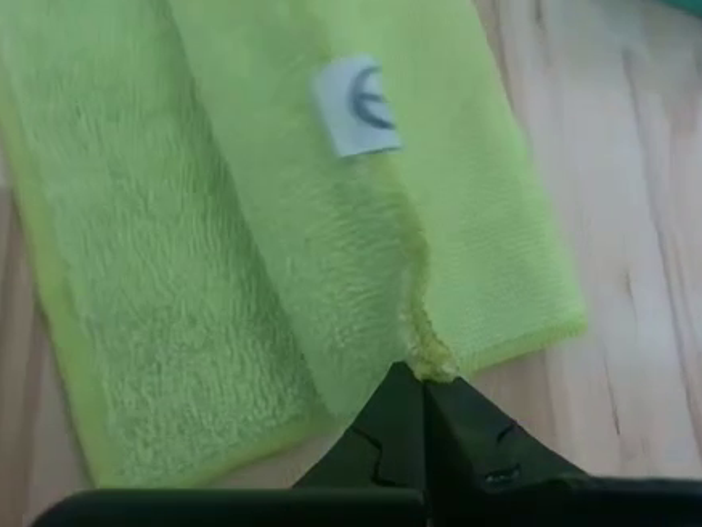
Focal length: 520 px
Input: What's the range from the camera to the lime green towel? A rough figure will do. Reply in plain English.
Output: 13 cm from the camera.
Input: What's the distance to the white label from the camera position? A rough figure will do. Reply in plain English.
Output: 13 cm.
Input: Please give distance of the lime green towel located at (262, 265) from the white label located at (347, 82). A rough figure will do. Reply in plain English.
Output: Approximately 5 cm.
